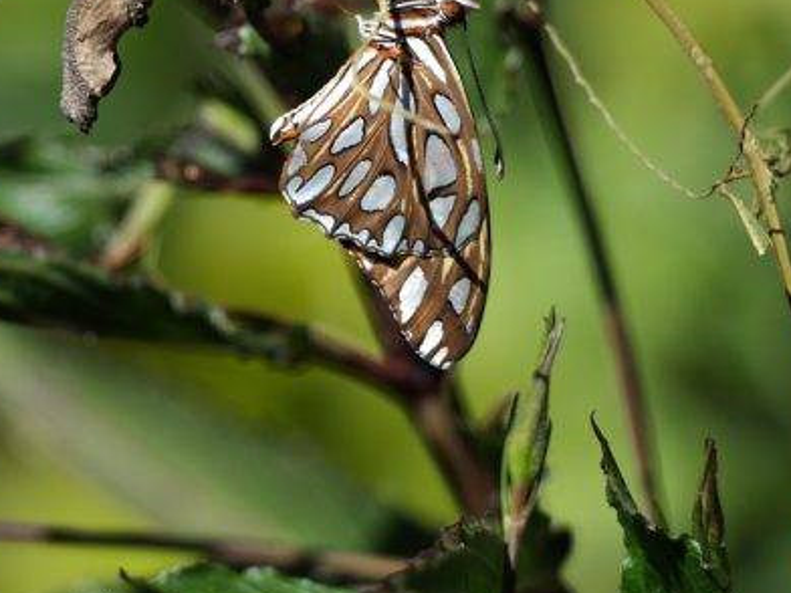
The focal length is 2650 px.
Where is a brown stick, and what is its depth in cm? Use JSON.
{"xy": [600, 265], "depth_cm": 34.3}
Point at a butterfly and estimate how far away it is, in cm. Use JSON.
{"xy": [400, 174], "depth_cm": 29.1}
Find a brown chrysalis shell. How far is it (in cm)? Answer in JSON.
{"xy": [105, 19], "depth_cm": 27.5}
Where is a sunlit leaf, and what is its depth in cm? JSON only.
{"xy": [156, 442], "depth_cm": 41.6}
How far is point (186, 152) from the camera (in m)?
0.358
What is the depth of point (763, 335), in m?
0.529
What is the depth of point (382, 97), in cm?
28.9
